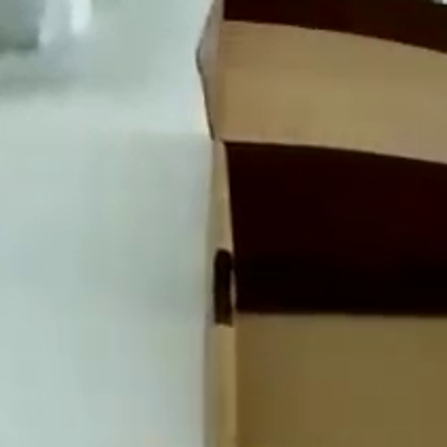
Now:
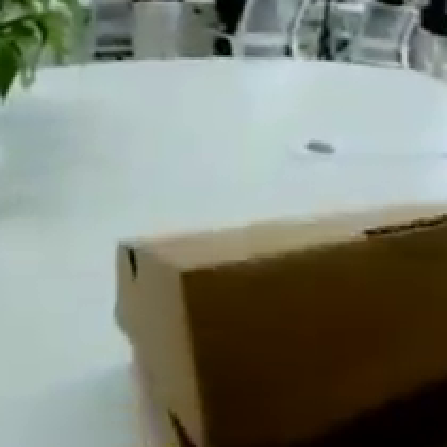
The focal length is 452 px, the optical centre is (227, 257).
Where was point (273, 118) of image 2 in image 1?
hidden
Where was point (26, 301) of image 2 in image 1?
[92, 187]
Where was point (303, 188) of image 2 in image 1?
hidden
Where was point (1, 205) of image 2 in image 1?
[84, 78]
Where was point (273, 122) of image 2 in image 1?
hidden
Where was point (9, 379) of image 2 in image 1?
[56, 274]
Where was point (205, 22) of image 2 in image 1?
out of view
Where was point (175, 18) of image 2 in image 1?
out of view
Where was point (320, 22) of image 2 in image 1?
out of view
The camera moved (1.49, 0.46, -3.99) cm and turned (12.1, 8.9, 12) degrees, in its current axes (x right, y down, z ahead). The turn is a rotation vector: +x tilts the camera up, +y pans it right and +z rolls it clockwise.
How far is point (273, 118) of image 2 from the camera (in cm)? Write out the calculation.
In image 1: hidden, so can't triangulate
Depth ≈ 67.8 cm
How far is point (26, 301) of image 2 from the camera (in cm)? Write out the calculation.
In image 1: (92, 187)
Lens distortion: too large to triangulate
Depth ≈ 31.7 cm
